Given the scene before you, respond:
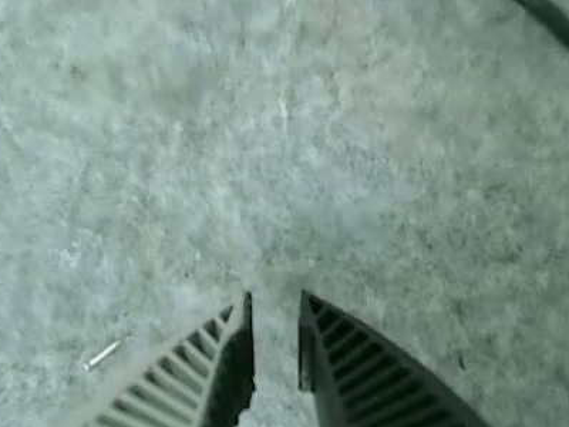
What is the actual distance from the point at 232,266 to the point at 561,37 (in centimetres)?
8.9

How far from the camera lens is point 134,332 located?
14.3cm

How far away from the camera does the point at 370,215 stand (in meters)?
0.142

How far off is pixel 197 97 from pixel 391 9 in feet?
0.158

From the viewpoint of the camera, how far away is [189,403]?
0.095 metres

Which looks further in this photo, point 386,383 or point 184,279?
point 184,279

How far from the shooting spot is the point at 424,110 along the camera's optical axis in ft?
0.468

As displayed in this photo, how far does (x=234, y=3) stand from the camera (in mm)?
146

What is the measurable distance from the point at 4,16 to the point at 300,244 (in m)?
0.085

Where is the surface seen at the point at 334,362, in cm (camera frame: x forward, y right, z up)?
(10.3, 0.8, -2.4)

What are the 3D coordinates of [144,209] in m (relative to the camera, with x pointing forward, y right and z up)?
(0.144, -0.031, 0.001)

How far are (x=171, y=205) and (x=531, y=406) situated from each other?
3.52 inches

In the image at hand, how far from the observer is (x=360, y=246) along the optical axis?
14.2 cm

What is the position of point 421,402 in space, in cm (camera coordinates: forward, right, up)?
(8.8, 1.9, -2.6)

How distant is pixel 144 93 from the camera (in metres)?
0.146

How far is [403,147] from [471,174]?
0.016 metres

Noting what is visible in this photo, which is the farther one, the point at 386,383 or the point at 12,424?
the point at 12,424

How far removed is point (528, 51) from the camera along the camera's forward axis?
5.61 inches

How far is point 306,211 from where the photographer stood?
0.143m

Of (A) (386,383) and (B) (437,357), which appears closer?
(A) (386,383)

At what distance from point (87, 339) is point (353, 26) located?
0.091 metres
